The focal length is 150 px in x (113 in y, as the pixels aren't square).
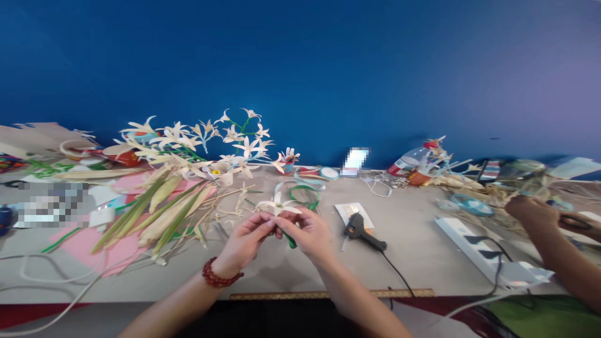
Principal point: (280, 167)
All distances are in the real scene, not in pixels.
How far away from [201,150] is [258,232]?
0.35m

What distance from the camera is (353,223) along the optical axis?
412 mm

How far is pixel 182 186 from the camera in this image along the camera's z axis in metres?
0.49

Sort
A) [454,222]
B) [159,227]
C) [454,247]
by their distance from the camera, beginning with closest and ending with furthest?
[159,227] → [454,247] → [454,222]

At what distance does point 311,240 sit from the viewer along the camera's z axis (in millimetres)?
228

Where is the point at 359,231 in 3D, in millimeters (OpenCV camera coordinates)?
(214, 230, 398)

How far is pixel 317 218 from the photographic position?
0.806ft

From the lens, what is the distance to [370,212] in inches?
19.13

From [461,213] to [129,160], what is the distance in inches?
47.03

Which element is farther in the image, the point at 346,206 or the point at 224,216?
the point at 346,206

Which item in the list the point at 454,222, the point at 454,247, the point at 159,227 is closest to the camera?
the point at 159,227

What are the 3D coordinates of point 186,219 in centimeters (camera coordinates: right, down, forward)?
(-25.4, 18.9, 39.8)

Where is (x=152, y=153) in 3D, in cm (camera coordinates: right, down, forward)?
(-22.6, -3.3, 26.1)

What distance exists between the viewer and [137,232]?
0.36 meters

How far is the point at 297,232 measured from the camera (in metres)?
0.23

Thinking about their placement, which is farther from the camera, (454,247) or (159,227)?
(454,247)

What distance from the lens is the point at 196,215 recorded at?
41.1 centimetres

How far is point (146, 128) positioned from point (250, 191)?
0.33 m

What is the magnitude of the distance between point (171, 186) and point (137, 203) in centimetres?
9.2

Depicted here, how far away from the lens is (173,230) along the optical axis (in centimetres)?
34.9

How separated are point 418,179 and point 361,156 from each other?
276 millimetres

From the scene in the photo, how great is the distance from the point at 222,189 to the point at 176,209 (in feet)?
0.47
